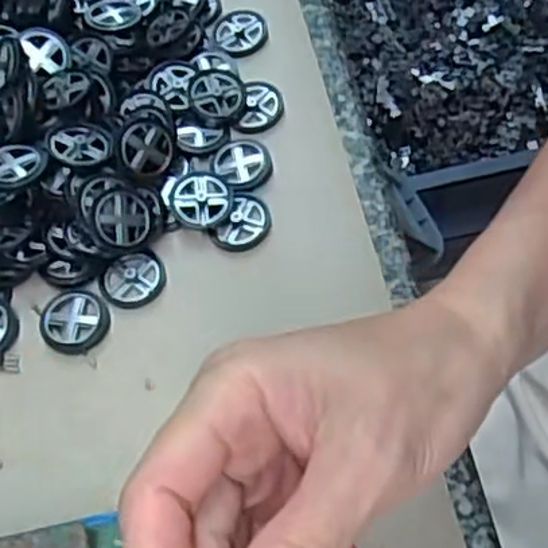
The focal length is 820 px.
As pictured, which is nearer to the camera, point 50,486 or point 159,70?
point 50,486

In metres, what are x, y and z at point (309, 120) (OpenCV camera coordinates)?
(0.017, -0.072, 0.384)

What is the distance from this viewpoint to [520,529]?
488 mm

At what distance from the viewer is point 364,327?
228 mm

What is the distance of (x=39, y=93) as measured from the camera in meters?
0.365

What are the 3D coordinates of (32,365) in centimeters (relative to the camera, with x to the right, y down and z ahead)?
(-9.8, 3.8, 34.1)

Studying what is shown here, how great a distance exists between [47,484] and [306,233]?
14.5cm

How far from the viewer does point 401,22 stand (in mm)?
1017

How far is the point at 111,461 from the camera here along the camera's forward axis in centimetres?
31.5

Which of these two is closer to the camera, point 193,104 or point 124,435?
point 124,435

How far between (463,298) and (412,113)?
0.771 metres

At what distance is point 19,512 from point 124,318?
8.6 cm

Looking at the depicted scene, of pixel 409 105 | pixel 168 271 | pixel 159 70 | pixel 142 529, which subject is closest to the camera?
pixel 142 529

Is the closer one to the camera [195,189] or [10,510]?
[10,510]

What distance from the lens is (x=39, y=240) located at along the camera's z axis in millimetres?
351

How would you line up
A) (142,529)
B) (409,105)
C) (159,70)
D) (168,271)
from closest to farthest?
(142,529), (168,271), (159,70), (409,105)

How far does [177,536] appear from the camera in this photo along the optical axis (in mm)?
191

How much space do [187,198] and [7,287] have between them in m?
0.085

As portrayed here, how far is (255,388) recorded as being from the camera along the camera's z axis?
209 millimetres

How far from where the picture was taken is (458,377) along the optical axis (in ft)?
0.716

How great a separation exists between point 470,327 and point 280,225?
0.461 feet

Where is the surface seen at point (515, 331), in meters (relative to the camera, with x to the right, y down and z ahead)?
(0.072, 0.017, 0.239)

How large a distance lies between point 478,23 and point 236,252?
0.835 meters
